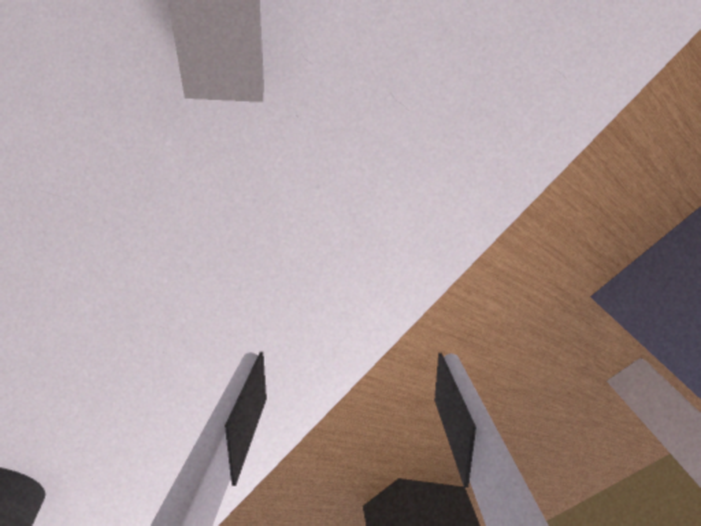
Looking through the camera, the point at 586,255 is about 1.511 metres away.
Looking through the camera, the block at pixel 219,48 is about 0.105 metres away.
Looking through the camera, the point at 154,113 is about 0.135 metres away.
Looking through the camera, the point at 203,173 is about 0.152 metres away.
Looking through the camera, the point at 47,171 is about 0.141 metres away.
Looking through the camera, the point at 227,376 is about 0.230 metres away.
